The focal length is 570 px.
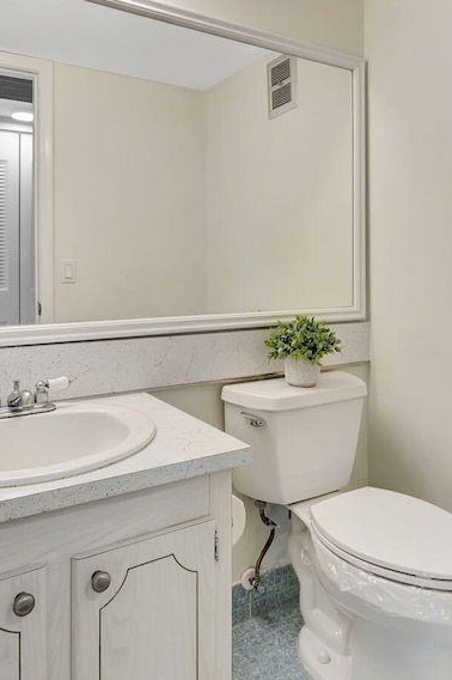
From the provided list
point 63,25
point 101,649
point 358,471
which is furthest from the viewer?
point 358,471

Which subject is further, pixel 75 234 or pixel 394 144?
pixel 394 144

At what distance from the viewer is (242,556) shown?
195 cm

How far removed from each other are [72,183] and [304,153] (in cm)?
86

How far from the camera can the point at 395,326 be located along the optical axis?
79.4 inches

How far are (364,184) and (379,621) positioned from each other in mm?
1399

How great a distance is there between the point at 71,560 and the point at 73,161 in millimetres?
1007

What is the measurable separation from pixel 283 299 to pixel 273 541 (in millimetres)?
812

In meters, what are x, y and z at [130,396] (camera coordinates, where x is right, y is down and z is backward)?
(-0.26, 0.15, -1.61)

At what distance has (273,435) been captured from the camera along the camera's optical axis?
1.72 meters

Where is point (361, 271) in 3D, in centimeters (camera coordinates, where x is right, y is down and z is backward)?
(50, -26, -208)

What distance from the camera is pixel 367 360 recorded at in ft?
7.03

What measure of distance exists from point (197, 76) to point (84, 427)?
43.6 inches

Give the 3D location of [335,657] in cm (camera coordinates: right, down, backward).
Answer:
(31, 89, -172)

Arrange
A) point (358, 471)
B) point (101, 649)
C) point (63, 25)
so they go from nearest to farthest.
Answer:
1. point (101, 649)
2. point (63, 25)
3. point (358, 471)

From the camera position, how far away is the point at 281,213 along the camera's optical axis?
1.96m

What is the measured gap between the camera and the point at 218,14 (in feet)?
5.53

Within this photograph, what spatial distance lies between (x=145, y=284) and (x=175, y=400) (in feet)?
1.19

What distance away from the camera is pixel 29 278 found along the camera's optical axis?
149cm

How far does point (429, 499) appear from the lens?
1.96 m

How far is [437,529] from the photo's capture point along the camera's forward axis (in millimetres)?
1510

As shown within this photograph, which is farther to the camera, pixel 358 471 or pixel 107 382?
pixel 358 471

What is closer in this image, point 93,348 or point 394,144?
point 93,348
